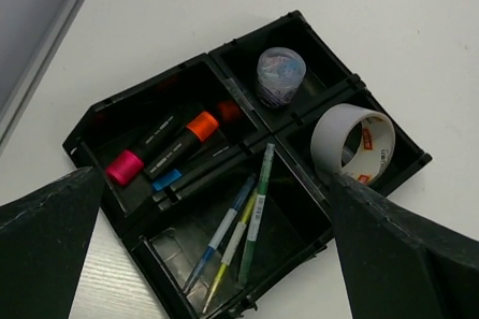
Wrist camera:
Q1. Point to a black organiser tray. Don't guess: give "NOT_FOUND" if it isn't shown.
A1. (91, 130)

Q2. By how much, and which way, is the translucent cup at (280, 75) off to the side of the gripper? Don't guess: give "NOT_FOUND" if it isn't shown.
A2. Roughly 65 mm right for the translucent cup at (280, 75).

